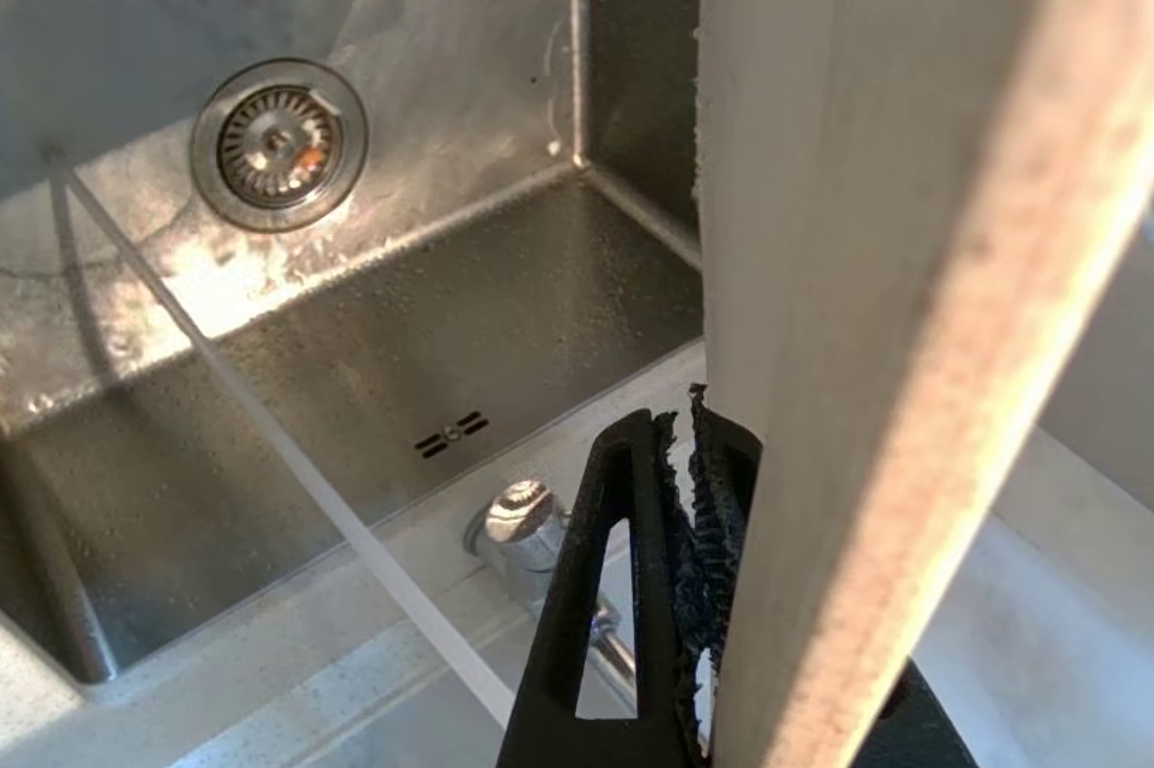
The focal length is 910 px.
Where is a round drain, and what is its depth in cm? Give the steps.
Position in the image: (283, 123)
Edge pixels: (192, 146), (365, 146)
Span in pixels = 365 - 192 = 173 px
Actual span ~ 11.3 cm
Depth = focal length * actual span / span in pixels = 910 * 11.3 / 173 = 59.4 cm
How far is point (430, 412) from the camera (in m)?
0.61
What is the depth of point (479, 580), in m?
0.62
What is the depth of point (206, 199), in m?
0.58
